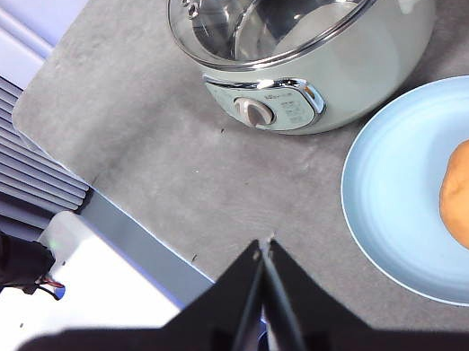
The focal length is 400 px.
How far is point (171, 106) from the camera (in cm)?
57.4
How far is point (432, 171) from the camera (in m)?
0.371
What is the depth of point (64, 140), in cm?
65.4
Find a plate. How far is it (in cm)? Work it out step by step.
Position in the image: (392, 201)
Opposite edges: (442, 79), (442, 302)
Size in pixels = 302 − 79 = 223 px
Actual size ≈ 20.0 cm
Depth = focal length × actual size ÷ size in pixels = 400 × 20.0 ÷ 223 = 35.9 cm
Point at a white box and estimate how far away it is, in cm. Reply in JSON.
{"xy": [105, 291], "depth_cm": 51.2}
